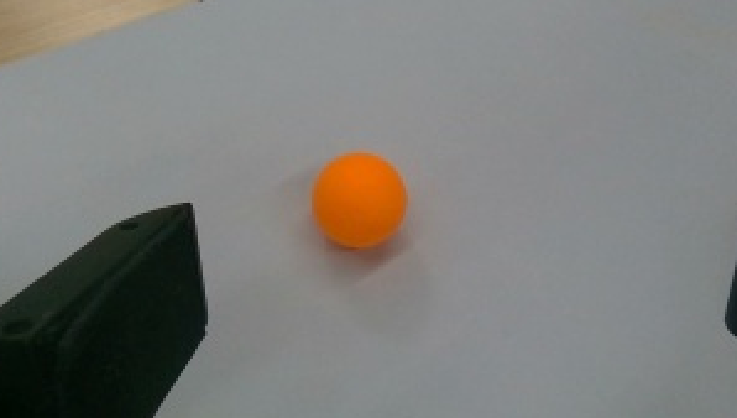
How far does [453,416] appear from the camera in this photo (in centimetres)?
20.6

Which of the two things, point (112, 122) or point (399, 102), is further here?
point (399, 102)

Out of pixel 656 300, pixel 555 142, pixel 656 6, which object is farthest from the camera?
pixel 656 6

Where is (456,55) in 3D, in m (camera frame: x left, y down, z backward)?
(-0.053, -0.092, -0.320)

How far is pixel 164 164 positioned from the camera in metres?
0.255

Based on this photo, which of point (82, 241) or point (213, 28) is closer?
point (82, 241)

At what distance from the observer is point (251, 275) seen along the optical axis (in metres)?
0.230

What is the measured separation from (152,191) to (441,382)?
15.0cm

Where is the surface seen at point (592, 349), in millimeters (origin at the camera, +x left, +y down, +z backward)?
(-98, 62, -227)

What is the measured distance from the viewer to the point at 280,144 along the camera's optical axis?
268mm

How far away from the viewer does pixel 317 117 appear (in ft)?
0.920

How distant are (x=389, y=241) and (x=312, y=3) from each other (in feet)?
0.547

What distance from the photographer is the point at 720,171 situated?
0.969ft

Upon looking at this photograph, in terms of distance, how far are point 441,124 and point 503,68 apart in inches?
2.56

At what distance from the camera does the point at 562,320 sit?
233 mm

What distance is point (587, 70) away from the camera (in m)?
0.328

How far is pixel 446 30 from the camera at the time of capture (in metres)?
0.331

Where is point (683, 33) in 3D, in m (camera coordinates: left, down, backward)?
(-0.221, -0.123, -0.361)

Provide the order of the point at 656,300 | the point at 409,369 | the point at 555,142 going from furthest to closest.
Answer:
the point at 555,142 → the point at 656,300 → the point at 409,369

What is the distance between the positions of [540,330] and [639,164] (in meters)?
0.125

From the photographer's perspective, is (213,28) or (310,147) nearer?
(310,147)

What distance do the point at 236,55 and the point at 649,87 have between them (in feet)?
0.820

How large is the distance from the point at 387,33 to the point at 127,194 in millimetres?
172
